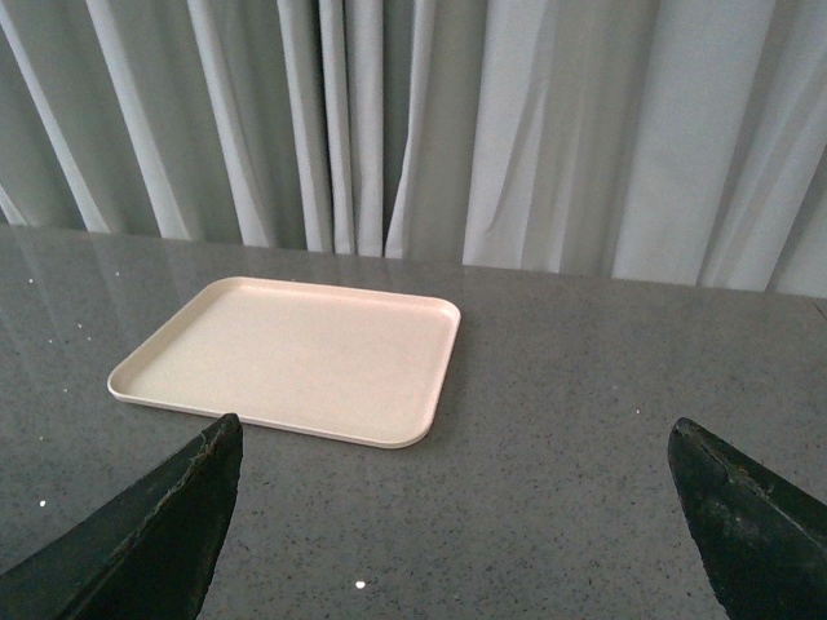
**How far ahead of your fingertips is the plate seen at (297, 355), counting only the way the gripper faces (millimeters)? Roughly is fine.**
360

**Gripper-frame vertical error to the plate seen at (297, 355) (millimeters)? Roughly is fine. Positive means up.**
-229

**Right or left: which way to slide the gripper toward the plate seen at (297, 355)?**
left

